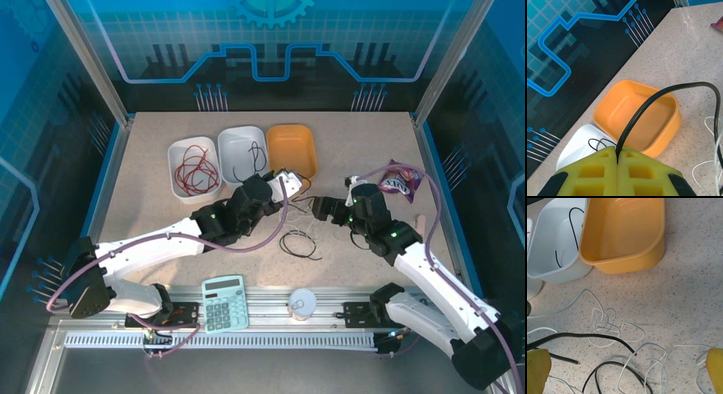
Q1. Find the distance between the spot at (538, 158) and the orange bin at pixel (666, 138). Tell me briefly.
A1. They're about 51.6 centimetres apart.

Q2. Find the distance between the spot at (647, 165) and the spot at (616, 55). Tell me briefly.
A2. They're about 60.7 centimetres apart.

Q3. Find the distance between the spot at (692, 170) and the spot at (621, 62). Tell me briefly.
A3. They're about 47.6 centimetres apart.

